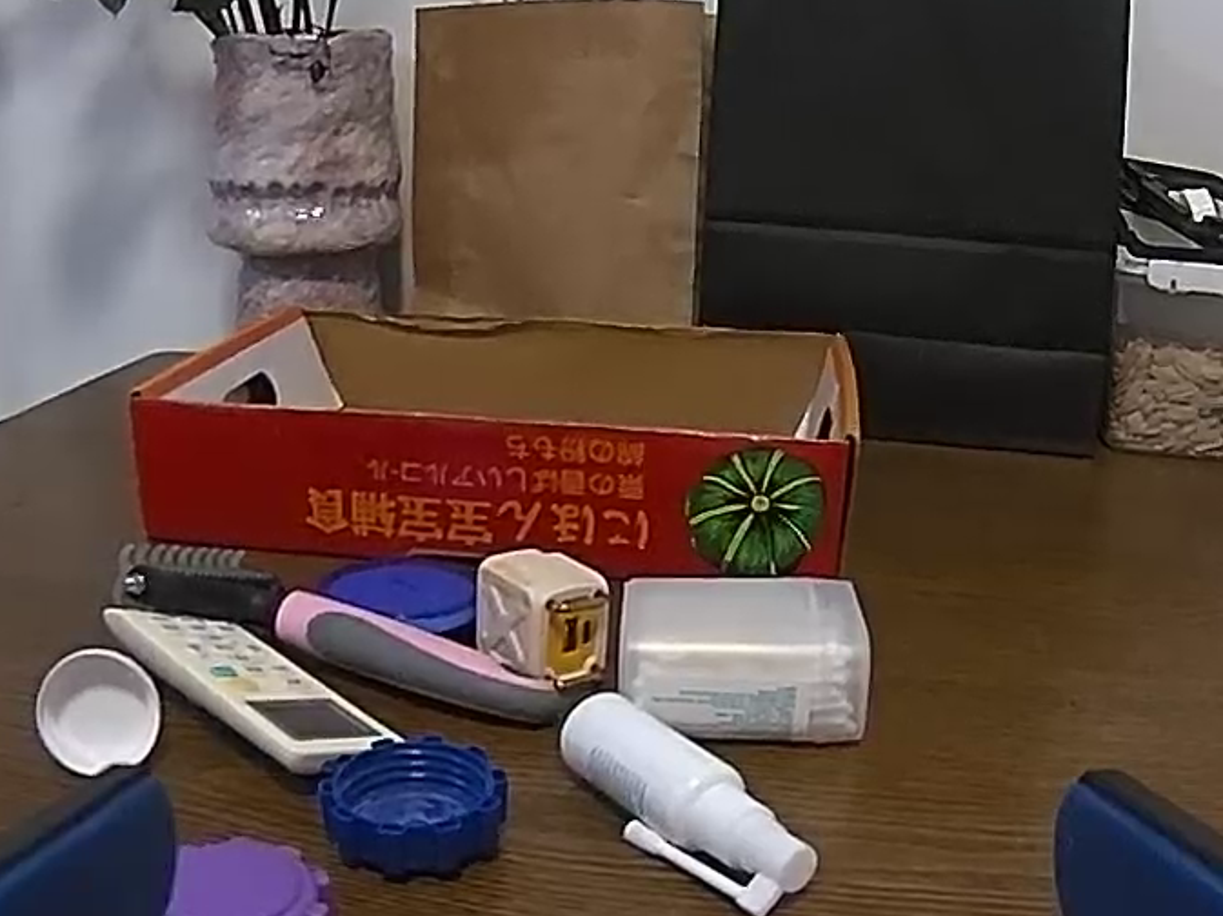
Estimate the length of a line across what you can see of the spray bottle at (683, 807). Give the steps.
True size ≈ 3.4 cm
Edge pixels: (654, 853), (716, 756)
Size in pixels = √((716 - 654)² + (853 - 756)²) = 115 px
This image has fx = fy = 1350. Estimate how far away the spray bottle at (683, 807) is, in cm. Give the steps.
Distance from the camera = focal length · true size / size in pixels = 1350 · 3.4 / 115 = 39.9 cm
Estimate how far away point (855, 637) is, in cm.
44.4
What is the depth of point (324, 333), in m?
0.807
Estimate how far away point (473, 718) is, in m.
0.462
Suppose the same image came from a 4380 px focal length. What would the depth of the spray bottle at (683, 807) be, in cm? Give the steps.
Distance from the camera = focal length · true size / size in pixels = 4380 · 3.4 / 115 = 129.5 cm
